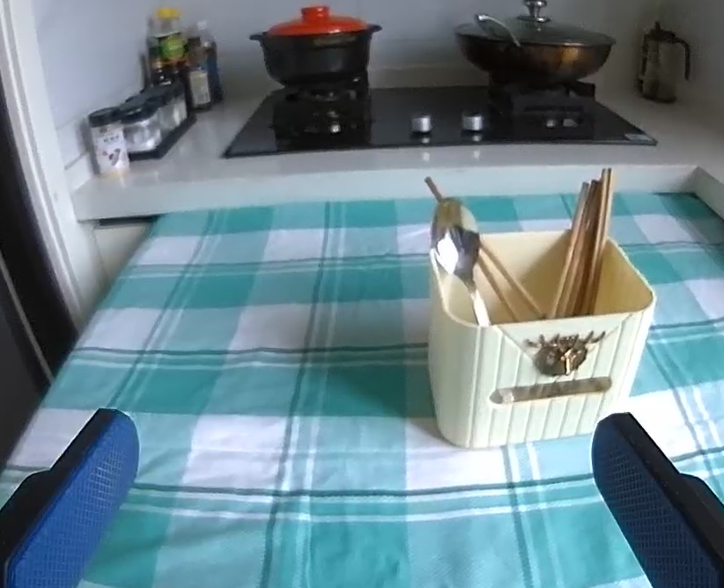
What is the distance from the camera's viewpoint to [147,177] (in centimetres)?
82.7

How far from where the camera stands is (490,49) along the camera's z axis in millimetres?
883

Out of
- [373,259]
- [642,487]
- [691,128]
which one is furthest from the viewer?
[691,128]

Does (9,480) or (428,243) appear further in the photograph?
(428,243)

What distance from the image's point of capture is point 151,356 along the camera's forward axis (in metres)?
0.54

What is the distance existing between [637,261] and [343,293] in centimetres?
37.3

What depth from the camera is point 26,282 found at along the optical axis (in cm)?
81.2

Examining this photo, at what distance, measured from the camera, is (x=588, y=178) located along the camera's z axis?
77.0 centimetres

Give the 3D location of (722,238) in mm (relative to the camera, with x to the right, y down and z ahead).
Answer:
(524, -73, 663)

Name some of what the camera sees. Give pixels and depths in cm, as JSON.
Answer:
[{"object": "cream ribbed utensil holder", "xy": [539, 365], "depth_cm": 36.8}, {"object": "wok", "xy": [535, 48], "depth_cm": 83.1}, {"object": "red-lidded pot", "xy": [319, 44], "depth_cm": 89.1}, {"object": "green checked tablecloth", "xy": [332, 524], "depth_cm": 36.8}]

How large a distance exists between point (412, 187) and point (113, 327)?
460 mm

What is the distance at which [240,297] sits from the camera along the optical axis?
62.4 cm

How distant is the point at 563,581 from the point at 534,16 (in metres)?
0.97

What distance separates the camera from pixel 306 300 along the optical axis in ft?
2.00

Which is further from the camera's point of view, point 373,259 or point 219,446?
point 373,259

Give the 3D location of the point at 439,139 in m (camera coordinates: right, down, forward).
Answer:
(0.130, -0.256, 0.872)

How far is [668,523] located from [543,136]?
2.918ft

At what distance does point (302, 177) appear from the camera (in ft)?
2.56
